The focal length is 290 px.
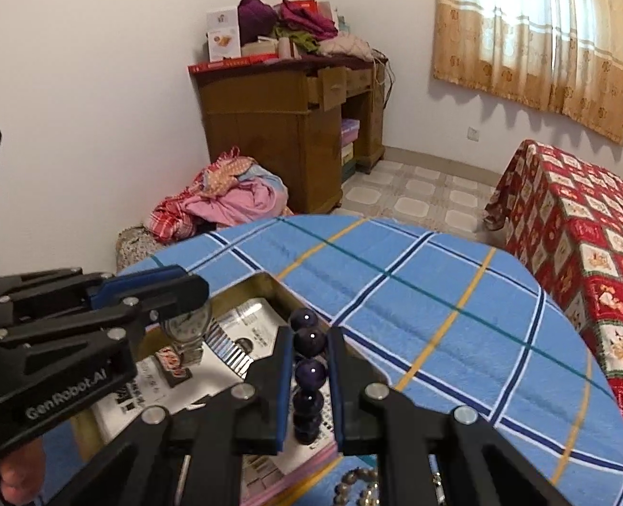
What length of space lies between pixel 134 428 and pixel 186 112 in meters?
1.380

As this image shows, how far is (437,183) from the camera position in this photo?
1807mm

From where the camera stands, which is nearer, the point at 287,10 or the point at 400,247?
the point at 400,247

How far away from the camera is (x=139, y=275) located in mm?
134

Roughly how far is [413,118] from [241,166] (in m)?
1.369

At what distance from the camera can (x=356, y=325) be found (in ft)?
0.794

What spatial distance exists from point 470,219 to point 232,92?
4.523 ft

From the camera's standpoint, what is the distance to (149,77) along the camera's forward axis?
889mm

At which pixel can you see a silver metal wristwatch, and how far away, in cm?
(185, 327), 14.5 cm

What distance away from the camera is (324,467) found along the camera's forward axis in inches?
5.99

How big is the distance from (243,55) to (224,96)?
0.210m

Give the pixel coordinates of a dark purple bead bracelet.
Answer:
(309, 351)

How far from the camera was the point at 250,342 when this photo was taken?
23.4 cm

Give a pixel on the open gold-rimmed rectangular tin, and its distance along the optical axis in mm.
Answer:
(266, 280), 244 mm

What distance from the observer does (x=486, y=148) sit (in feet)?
5.554

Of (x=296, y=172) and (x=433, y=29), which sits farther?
(x=433, y=29)

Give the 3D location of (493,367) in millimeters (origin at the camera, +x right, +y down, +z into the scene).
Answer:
(147, 91, 190)

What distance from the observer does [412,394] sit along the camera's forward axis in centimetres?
18.9

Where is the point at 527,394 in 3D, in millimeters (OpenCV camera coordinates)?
(172, 110, 164)
